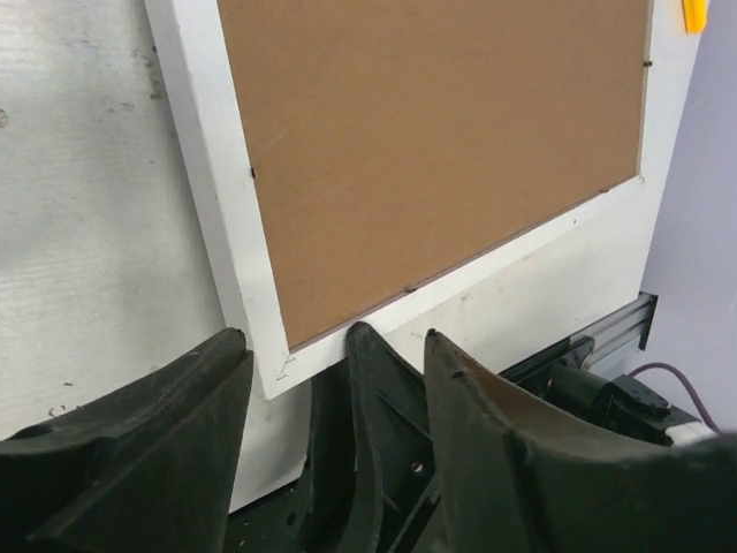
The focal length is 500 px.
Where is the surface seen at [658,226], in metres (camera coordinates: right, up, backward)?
(0.424, 0.073, -0.742)

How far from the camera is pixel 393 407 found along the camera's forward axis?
26.1 centimetres

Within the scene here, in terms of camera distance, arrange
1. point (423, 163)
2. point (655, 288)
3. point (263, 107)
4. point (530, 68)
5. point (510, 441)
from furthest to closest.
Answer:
point (655, 288) → point (530, 68) → point (423, 163) → point (263, 107) → point (510, 441)

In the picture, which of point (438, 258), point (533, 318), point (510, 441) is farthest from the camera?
point (533, 318)

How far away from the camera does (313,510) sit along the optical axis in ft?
0.916

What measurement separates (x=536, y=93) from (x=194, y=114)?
0.266 meters

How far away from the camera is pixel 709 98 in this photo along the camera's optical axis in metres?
0.663

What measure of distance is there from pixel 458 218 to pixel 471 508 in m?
0.268

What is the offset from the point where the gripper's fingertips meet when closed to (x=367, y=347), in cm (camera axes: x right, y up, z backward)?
(1.0, -1.8, -11.3)

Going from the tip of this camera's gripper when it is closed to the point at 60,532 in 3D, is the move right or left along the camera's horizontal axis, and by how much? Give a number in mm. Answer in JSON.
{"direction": "left", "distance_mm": 26}

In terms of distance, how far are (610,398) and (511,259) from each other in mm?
225

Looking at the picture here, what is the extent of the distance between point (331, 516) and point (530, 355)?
0.329m

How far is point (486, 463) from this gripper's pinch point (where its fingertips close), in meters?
0.078

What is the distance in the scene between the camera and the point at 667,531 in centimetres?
3.9

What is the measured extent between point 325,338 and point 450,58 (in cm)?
18.2

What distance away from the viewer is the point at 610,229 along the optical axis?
594mm

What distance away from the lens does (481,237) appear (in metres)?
0.363

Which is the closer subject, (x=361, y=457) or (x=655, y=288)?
(x=361, y=457)

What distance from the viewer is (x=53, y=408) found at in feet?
0.725

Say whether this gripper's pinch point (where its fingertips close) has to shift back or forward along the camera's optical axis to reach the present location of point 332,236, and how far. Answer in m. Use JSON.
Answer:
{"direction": "forward", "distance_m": 0.118}

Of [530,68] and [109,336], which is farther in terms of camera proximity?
[530,68]

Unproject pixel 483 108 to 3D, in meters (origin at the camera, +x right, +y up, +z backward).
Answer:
(0.075, 0.110, -0.332)

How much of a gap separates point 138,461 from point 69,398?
0.615 ft

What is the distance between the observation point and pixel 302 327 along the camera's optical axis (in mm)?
264

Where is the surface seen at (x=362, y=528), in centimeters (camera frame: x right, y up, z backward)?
(-0.3, -12.2, -23.9)

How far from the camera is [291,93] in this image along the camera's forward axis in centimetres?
23.3
